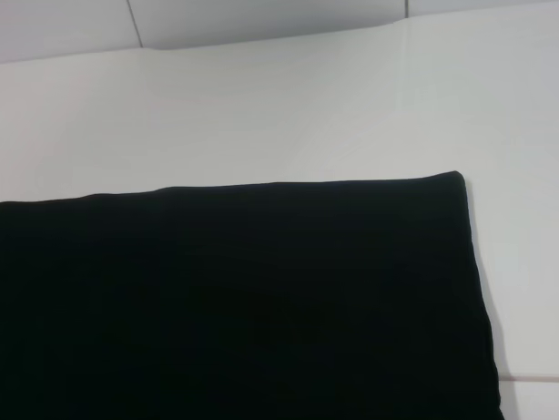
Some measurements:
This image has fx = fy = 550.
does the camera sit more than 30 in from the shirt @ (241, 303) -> No.
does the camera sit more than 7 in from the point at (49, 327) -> Yes.
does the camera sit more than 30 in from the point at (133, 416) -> No.
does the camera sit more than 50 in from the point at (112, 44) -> No.
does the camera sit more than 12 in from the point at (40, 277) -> Yes.
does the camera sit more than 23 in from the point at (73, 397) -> No.
